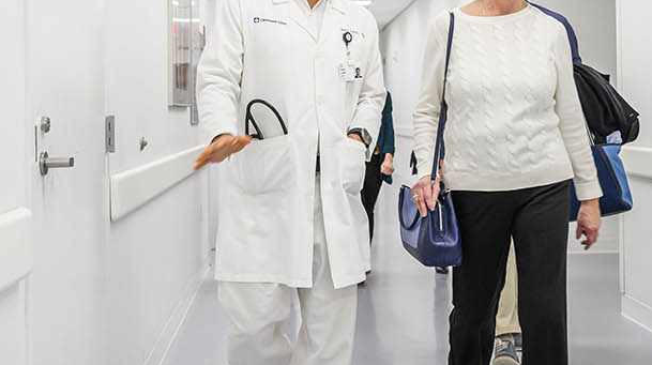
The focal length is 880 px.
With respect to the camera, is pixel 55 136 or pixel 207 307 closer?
pixel 55 136

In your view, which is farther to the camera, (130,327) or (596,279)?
(596,279)

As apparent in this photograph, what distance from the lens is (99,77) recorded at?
2.89 meters

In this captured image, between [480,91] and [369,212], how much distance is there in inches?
148

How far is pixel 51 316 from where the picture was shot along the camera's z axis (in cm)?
224

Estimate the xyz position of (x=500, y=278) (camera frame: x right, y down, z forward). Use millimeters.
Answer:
(552, 305, 2765)

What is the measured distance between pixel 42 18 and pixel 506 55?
1323mm

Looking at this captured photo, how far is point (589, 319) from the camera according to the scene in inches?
192

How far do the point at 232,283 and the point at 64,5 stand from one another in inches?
35.0

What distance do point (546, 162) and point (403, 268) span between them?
4264 millimetres

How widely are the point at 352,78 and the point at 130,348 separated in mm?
1432

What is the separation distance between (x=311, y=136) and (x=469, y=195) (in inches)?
21.3

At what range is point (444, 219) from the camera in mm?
2698

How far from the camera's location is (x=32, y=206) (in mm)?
2076

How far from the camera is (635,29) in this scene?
194 inches

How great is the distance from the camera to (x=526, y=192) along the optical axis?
260cm

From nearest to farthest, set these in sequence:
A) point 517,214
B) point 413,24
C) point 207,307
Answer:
point 517,214 < point 207,307 < point 413,24

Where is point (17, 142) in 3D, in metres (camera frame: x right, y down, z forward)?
(-0.67, -0.09, 1.96)

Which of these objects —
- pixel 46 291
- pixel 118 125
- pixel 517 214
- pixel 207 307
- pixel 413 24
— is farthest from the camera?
pixel 413 24

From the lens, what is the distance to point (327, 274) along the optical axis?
253 centimetres

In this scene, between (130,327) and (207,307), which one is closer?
(130,327)

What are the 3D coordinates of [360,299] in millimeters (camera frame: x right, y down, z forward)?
(217, 730, 5509)

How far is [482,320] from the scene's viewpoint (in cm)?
277
